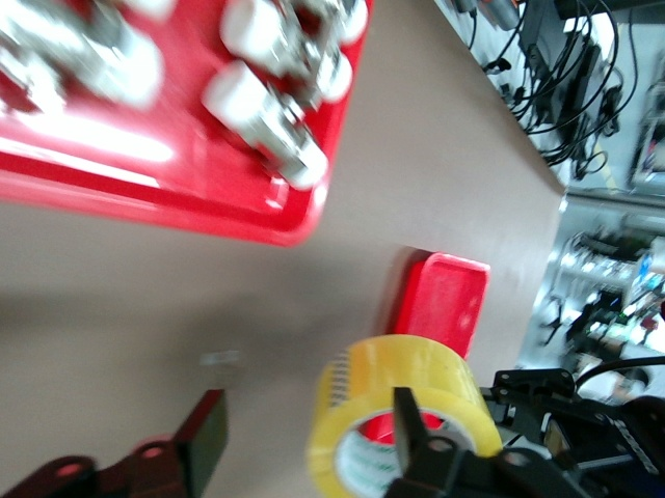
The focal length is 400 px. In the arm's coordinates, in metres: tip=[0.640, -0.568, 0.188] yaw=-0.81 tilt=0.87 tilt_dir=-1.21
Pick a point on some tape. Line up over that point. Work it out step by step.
Tape: pixel (349, 466)
Spot straight below the gripper: (118, 272)
Offset right in the picture ≈ 0.053 m
Offset up in the picture ≈ -0.103 m
Picture right, in the arm's axes = (cos(yaw), sin(yaw)) = (cos(-0.81), sin(-0.81)) = (0.689, -0.724)
Picture up, in the arm's axes = (-sin(yaw), cos(yaw)) = (0.724, 0.689)
Move = offset right × picture right + offset up × picture up = 0.053 × (0.689, -0.724) + (-0.103) × (0.724, 0.689) = (-0.038, -0.109) m
New position = tip + move = (0.640, -0.568) + (-0.038, -0.109) = (0.602, -0.677) m
Length of the move = √((-0.038)² + (-0.109)²) = 0.115 m
Lined up already (within 0.02 m)? 0.115 ≥ 0.02, so no
